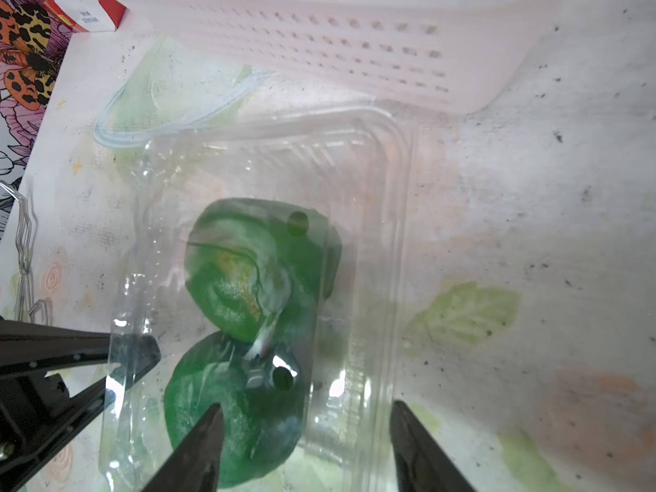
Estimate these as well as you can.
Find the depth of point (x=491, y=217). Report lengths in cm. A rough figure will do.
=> 15 cm
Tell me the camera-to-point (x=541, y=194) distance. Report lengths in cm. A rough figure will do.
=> 15 cm
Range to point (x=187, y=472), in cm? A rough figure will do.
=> 6 cm
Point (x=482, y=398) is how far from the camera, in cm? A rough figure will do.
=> 14 cm
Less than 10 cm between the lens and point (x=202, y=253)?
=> no
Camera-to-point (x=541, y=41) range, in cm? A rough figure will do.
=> 16 cm
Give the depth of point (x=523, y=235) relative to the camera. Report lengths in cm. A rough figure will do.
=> 15 cm
